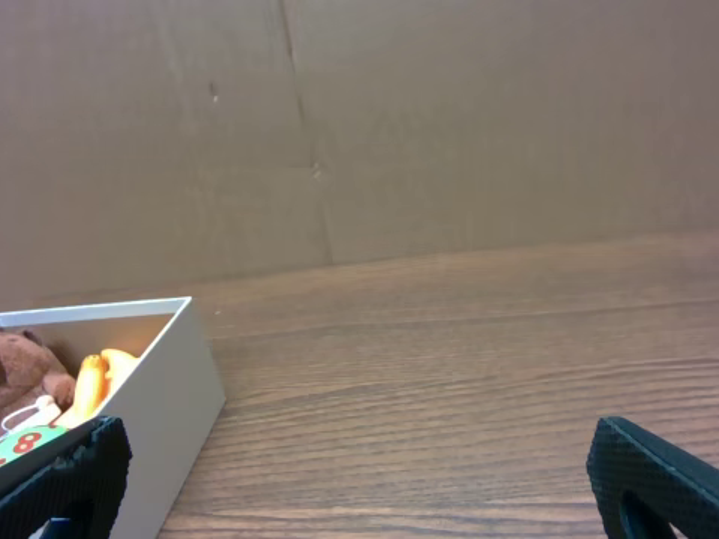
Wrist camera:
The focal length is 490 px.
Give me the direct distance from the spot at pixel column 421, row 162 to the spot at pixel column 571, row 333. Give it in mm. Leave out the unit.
262

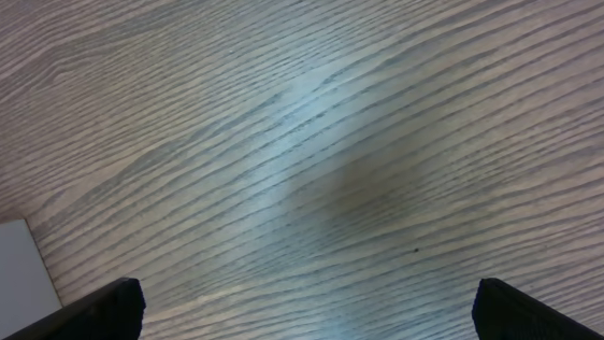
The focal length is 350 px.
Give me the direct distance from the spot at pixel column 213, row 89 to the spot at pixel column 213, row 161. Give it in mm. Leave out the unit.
53

